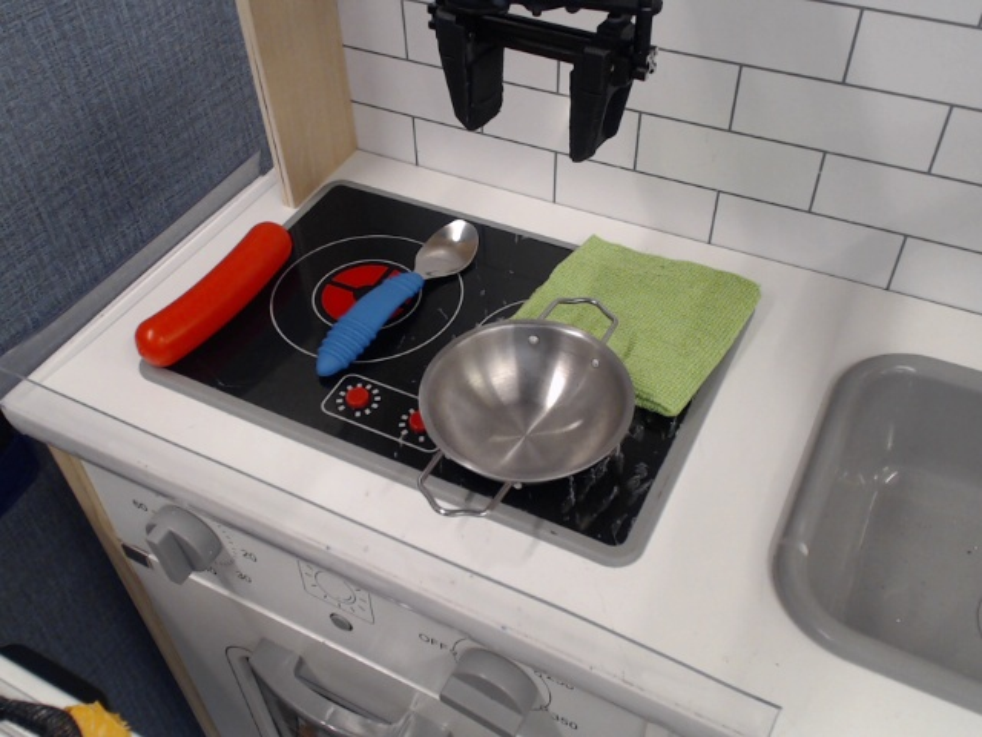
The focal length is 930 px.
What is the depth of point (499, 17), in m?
0.380
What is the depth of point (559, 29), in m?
0.369
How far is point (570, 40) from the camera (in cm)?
36.2
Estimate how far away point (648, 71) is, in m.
0.358
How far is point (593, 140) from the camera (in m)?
0.376
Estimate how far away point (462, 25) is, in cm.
37.6
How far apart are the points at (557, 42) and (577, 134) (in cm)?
3.6
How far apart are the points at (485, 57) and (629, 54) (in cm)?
7.5
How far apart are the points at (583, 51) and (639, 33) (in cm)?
2.2
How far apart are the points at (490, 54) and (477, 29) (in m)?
0.018
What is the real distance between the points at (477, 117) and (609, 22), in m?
0.077
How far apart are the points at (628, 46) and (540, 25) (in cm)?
3.9
